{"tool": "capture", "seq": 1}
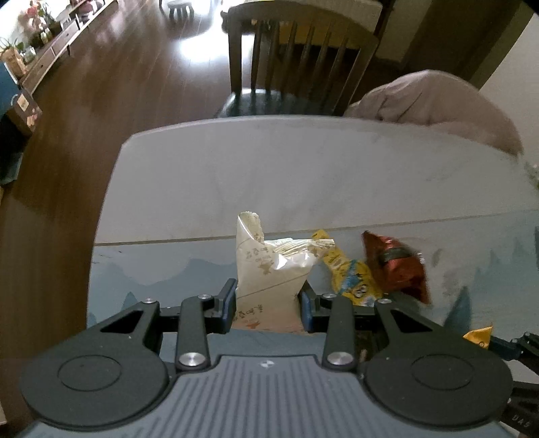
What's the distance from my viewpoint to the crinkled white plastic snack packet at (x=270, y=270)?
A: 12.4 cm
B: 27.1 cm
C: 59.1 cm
A
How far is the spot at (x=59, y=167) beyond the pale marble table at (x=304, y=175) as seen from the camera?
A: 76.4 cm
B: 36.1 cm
A
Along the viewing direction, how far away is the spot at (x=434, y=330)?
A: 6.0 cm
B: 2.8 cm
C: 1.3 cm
A
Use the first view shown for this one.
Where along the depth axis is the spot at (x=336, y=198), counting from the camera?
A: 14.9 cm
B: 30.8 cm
B
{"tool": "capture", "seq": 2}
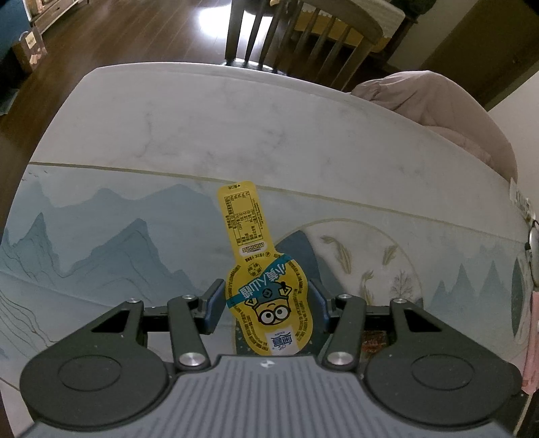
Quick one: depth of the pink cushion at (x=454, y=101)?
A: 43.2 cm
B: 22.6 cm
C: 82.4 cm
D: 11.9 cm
A
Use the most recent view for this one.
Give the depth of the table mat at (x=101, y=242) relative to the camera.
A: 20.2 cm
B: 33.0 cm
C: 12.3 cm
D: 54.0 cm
A
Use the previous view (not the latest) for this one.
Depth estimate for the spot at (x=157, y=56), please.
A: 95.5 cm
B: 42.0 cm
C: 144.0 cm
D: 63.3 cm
C
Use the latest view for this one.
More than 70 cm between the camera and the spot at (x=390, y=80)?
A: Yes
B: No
B
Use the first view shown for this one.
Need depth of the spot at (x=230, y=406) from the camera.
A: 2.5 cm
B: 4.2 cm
B
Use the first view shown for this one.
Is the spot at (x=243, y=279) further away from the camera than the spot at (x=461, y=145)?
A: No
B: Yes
A
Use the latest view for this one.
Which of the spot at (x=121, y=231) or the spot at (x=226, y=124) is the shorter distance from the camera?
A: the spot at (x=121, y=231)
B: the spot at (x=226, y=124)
A
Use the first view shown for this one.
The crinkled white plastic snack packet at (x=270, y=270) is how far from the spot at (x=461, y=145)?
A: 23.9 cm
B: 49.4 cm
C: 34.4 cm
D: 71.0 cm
B
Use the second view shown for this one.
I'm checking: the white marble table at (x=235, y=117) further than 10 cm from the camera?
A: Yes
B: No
A
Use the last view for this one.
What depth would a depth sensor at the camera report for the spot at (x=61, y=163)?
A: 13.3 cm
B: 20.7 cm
B
